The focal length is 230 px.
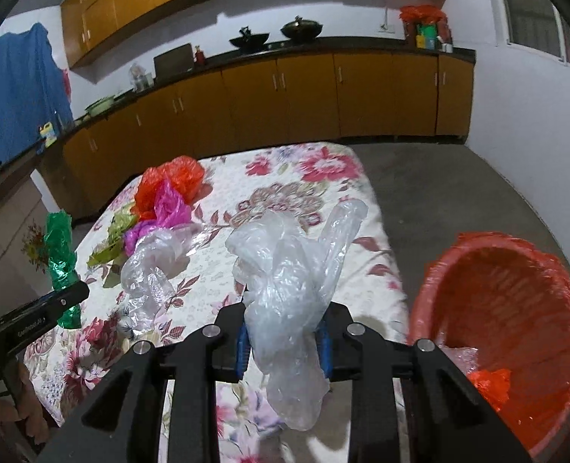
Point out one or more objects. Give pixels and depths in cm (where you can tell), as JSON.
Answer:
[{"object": "orange bin", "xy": [504, 307]}, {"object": "clear plastic bag", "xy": [288, 284]}, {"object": "pink bag", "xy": [163, 212], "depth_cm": 29.9}, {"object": "orange bag", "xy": [175, 181], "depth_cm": 33.3}]

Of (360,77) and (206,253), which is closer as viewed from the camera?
(206,253)

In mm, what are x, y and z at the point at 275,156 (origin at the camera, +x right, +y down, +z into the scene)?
(-19, -148, 443)

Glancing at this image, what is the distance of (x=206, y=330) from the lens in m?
0.076

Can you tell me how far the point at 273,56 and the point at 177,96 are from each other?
2.456 feet

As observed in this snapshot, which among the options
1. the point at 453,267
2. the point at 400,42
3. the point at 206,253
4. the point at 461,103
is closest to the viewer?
the point at 453,267

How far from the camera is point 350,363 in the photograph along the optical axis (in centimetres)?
6.4

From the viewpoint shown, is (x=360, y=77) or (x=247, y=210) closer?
(x=247, y=210)

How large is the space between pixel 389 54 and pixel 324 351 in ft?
5.759

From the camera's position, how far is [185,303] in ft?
0.742

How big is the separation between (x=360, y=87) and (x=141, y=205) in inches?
61.45

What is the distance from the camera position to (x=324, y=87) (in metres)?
1.339

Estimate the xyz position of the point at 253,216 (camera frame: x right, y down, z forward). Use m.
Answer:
(-0.043, -0.020, 0.318)

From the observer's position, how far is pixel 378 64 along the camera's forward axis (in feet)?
3.877

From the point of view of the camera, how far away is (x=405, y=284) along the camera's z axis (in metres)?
0.749

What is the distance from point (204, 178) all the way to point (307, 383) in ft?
1.369

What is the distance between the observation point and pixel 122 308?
227 millimetres

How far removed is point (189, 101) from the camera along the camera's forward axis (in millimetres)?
1405
